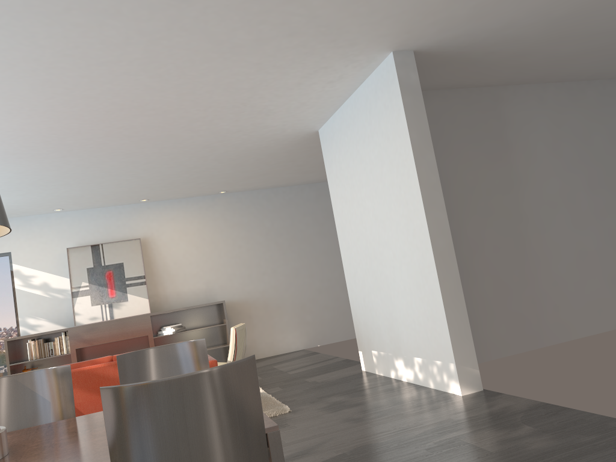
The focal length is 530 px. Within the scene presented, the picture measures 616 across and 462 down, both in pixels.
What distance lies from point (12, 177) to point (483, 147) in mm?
5832

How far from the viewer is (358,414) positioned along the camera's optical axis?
457cm

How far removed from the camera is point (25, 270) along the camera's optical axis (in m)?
8.94

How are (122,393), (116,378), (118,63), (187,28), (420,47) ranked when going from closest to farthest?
(122,393) → (187,28) → (118,63) → (116,378) → (420,47)

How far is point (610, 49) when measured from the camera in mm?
5924

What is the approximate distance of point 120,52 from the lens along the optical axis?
4.07 meters

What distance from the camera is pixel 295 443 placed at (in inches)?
160

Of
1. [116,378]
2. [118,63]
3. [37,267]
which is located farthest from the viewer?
[37,267]

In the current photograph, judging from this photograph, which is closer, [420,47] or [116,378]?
[116,378]

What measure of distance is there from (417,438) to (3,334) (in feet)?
25.3

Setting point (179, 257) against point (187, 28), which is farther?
point (179, 257)

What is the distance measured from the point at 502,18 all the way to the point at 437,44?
589 millimetres

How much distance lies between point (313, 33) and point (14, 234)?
23.1 feet

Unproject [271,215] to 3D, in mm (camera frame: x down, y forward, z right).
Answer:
(-218, 10318, -704)

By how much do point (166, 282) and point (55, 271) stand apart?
185 centimetres

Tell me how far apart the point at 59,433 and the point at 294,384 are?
4.48 metres

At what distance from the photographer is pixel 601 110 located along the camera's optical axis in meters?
6.94

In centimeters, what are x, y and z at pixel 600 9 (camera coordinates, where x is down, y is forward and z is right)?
(-196, 482, 264)

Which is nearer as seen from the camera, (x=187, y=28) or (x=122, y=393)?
(x=122, y=393)

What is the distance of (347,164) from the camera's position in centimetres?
629

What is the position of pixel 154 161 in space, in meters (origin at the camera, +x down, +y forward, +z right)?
(-0.87, 7.16, -2.05)

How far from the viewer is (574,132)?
675cm

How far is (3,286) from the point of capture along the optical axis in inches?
349
